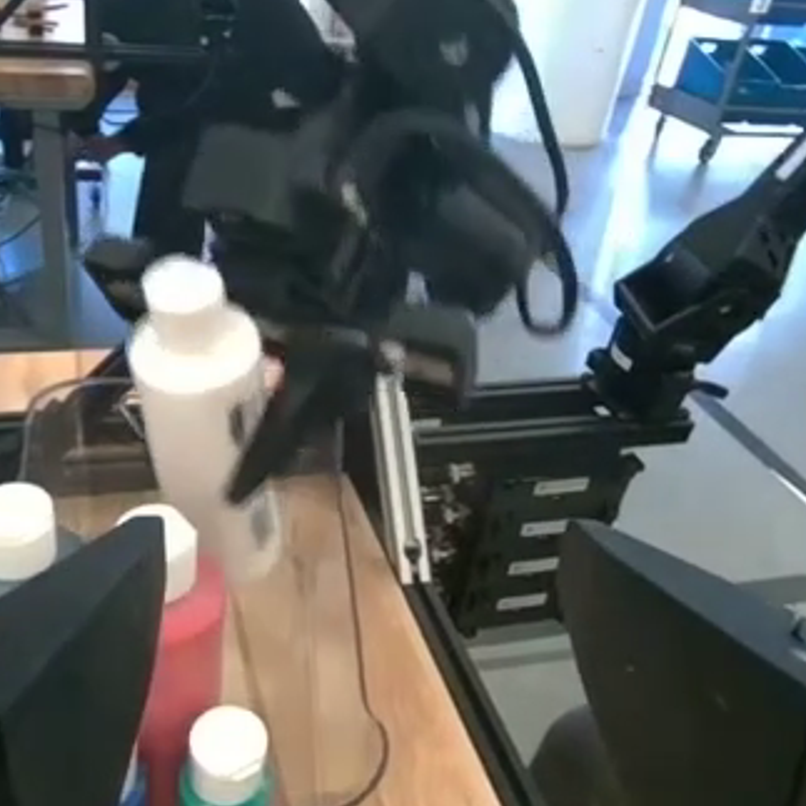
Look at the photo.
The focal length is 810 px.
The approach depth from the fingertips to the white bottle at pixel (198, 340) is about 18 cm.
Distance from the fingertips to the white cap at pixel (11, 512): 20 cm.
In the left-right direction, the white bottle at pixel (198, 340) is displaced from the claw by 4 cm to the left.
